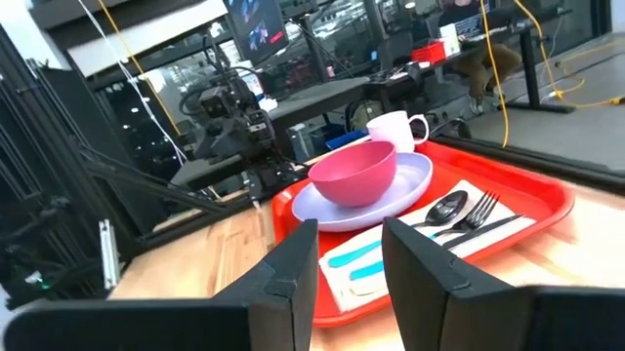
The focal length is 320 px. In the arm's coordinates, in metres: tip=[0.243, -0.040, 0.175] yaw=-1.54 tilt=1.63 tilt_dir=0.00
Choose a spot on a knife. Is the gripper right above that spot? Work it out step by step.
Knife: pixel (498, 223)
Where the gripper would land: below the picture
Error right in the picture ≈ 0.141 m
Error up in the picture ≈ 0.233 m
Picture right, in the arm's axes = (cos(yaw), sin(yaw)) = (cos(-1.54), sin(-1.54)) = (0.031, -1.000)
Picture up, in the arm's axes = (-sin(yaw), cos(yaw)) = (1.000, 0.031)
Move = error right · picture right + error up · picture up = 0.141 · (0.031, -1.000) + 0.233 · (1.000, 0.031) = (0.237, -0.134) m
Goal = tip + move = (0.243, -0.040) + (0.237, -0.134) = (0.480, -0.174) m
Length of the move = √(0.237² + (-0.134)²) = 0.272 m
Lined up (within 0.02 m)? 0.272 ≥ 0.02, so no
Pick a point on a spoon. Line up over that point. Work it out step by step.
Spoon: pixel (445, 209)
Where the gripper would land: below the picture
Error right in the picture ≈ 0.100 m
Error up in the picture ≈ 0.278 m
Picture right, in the arm's axes = (cos(yaw), sin(yaw)) = (cos(-1.54), sin(-1.54)) = (0.031, -1.000)
Picture up, in the arm's axes = (-sin(yaw), cos(yaw)) = (1.000, 0.031)
Move = error right · picture right + error up · picture up = 0.100 · (0.031, -1.000) + 0.278 · (1.000, 0.031) = (0.281, -0.091) m
Goal = tip + move = (0.243, -0.040) + (0.281, -0.091) = (0.524, -0.131) m
Length of the move = √(0.281² + (-0.091)²) = 0.295 m
Lined up before the move (within 0.02 m)? 0.295 ≥ 0.02, so no
